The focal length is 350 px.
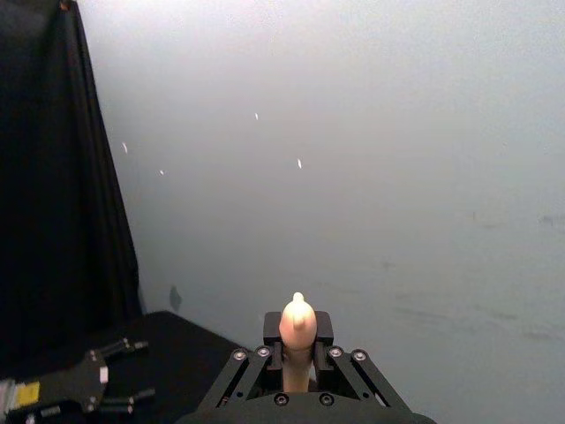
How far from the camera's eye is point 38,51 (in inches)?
35.14

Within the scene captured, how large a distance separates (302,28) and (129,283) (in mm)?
859

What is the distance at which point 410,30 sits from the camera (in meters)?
0.37

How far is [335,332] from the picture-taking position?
0.53 metres

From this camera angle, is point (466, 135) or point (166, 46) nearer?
point (466, 135)

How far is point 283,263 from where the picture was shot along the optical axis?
582 millimetres

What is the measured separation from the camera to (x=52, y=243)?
0.93 meters

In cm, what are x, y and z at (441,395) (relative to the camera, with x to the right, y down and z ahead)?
(20.1, 22.8, 42.9)

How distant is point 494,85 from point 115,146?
0.92 meters

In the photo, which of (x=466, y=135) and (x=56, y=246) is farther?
(x=56, y=246)

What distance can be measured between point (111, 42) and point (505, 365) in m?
1.01

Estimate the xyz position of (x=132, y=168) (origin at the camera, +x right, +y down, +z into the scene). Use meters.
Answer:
(-0.387, -0.116, 0.908)

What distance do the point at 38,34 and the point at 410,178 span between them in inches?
39.75

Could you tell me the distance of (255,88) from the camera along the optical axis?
546mm

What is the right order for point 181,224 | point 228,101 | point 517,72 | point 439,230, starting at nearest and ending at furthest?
point 517,72 < point 439,230 < point 228,101 < point 181,224

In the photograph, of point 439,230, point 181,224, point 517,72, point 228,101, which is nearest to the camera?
point 517,72

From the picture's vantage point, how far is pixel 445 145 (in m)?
0.37

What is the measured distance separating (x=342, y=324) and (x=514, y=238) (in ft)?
0.88

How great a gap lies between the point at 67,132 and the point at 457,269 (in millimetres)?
998

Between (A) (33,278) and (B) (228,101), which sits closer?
(B) (228,101)

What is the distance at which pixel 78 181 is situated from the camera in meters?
0.96

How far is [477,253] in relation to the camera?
368 mm

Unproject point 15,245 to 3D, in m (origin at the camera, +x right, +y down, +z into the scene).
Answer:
(-0.675, 0.083, 0.877)
